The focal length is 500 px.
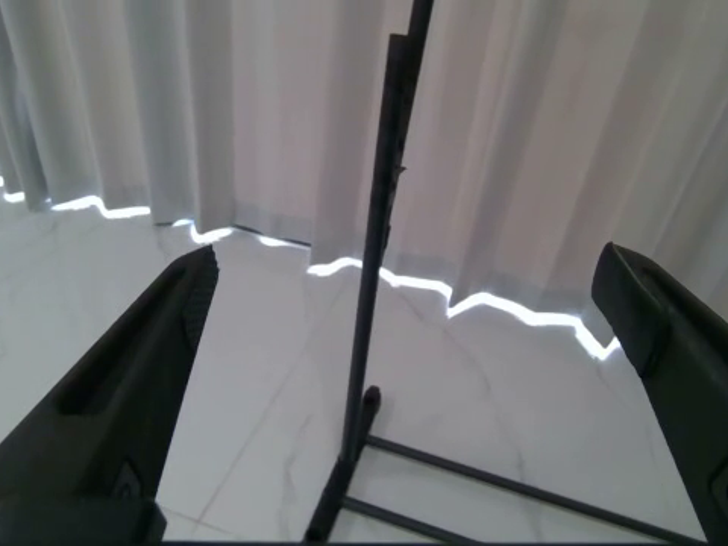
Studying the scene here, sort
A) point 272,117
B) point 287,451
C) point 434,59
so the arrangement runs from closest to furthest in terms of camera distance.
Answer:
1. point 287,451
2. point 434,59
3. point 272,117

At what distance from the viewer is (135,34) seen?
1.221 m

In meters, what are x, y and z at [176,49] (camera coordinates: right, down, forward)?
(-0.467, -0.561, 1.241)

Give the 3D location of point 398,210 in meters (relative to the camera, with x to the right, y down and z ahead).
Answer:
(0.094, -0.167, 1.314)

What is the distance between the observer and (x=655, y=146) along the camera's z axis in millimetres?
1063

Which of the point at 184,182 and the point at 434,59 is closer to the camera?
the point at 434,59

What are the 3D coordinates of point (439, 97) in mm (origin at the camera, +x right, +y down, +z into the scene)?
(177, -406, 1146)

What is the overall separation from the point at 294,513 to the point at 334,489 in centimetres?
7.7

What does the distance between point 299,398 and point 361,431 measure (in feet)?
0.511

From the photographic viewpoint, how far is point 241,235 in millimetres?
1482

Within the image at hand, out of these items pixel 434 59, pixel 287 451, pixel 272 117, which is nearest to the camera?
pixel 287 451

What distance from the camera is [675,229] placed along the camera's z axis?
1118 mm

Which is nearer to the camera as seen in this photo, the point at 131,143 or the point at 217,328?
the point at 217,328

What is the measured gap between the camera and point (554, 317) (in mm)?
1316

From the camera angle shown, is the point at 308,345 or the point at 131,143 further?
the point at 131,143

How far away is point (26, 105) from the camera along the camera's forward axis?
141.0cm

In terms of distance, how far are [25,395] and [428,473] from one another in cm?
79.8

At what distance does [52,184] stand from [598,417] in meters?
1.625

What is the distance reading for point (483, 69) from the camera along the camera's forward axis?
109.4 cm

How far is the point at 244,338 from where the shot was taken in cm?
115.8

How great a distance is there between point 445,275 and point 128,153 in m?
0.971

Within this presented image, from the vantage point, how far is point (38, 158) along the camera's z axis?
1479 mm

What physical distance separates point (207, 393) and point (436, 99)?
82.6cm
